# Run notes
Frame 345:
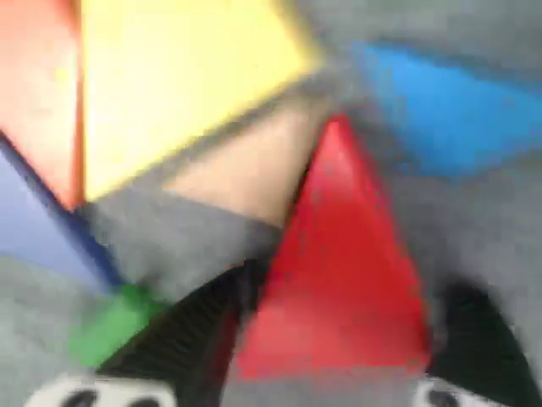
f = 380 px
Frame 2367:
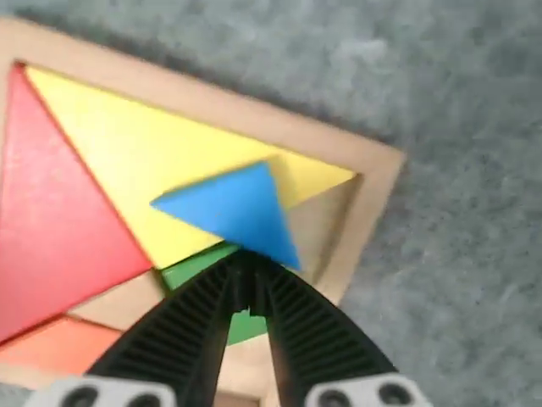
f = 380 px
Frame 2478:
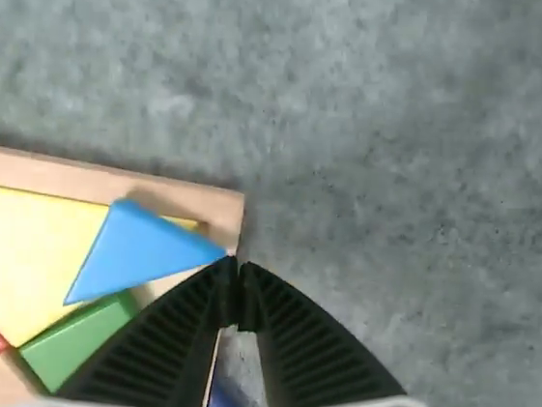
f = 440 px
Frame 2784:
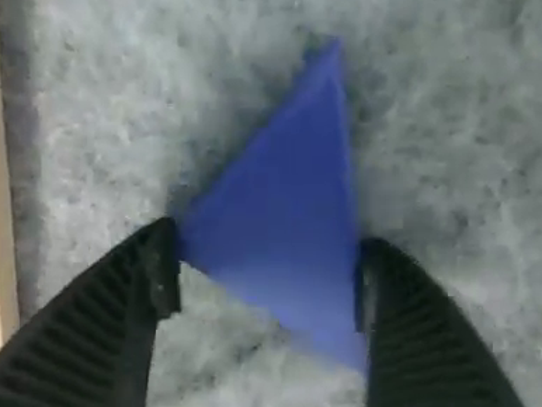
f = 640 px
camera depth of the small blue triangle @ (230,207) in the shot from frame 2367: 4.5 inches
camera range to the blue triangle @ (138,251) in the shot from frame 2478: 5.0 inches
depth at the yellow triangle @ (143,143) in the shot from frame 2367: 4.4 inches
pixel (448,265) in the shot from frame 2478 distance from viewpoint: 5.9 inches
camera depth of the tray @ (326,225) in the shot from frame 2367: 4.8 inches
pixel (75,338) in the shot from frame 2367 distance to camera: 5.3 inches
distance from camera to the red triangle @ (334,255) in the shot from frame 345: 3.6 inches
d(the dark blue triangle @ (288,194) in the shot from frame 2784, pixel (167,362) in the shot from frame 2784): 2.1 inches
